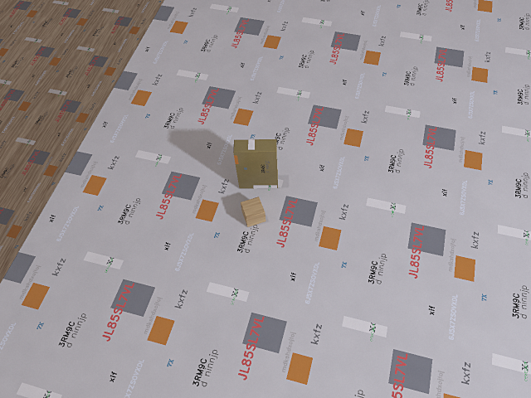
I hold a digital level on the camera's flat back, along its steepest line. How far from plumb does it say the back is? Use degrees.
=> 59
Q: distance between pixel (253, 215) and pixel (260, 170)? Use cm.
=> 6
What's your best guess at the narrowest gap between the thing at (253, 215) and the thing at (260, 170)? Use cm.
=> 3
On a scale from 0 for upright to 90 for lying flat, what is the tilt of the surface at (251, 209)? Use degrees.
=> 90
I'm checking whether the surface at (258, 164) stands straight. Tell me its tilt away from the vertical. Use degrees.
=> 0
